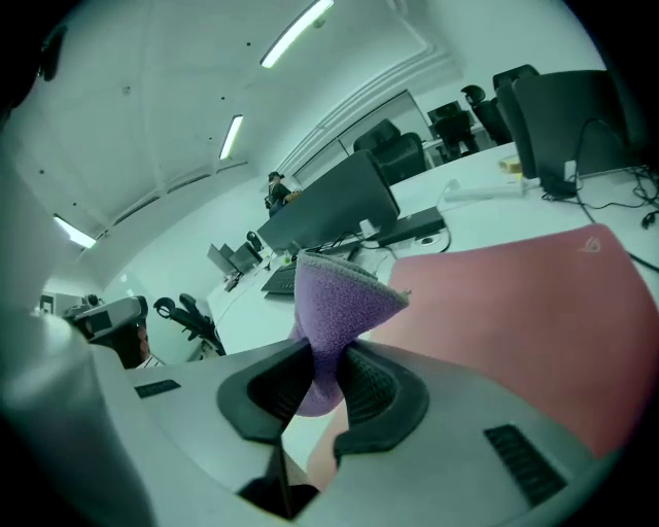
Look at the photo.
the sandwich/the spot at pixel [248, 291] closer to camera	Sandwich not found
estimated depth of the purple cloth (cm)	9.0
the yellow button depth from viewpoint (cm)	Not in frame
